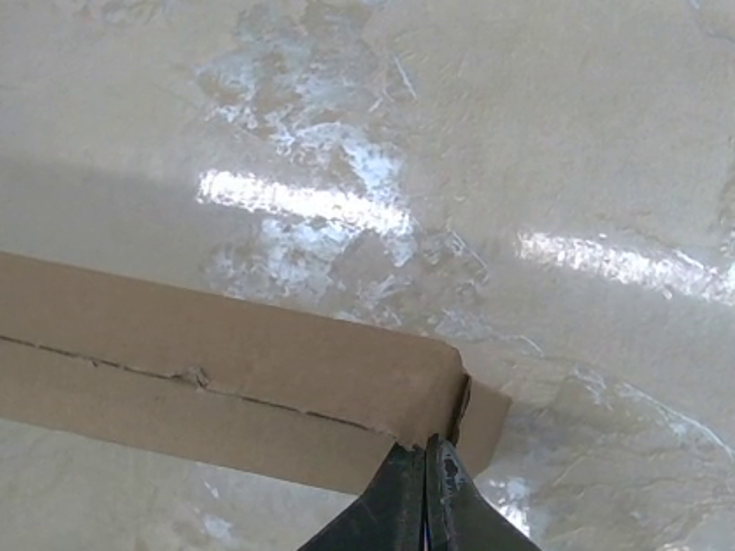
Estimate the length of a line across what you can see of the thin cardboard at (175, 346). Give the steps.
True size ≈ 4.0 cm
Endpoints: (154, 450), (187, 291)
Size in the image = √((187 - 154)² + (450 - 291)²) = 162 px
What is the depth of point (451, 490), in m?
0.111
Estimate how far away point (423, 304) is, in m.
0.285
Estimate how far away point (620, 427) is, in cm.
27.2
